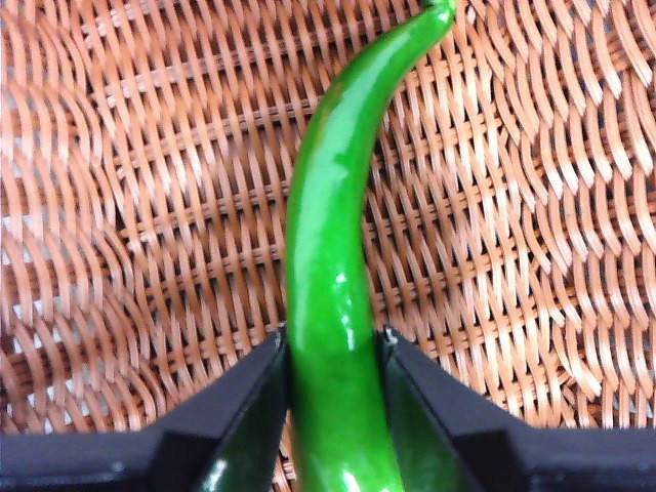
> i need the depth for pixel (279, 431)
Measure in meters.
0.118 m
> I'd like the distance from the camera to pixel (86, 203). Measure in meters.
0.149 m
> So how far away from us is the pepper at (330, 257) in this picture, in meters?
0.115 m
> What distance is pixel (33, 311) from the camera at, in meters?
0.139 m
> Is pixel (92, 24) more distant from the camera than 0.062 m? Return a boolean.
true
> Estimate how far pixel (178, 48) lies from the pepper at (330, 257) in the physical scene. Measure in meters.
0.094 m
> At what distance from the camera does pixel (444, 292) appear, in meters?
0.157 m
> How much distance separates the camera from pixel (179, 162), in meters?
0.153 m
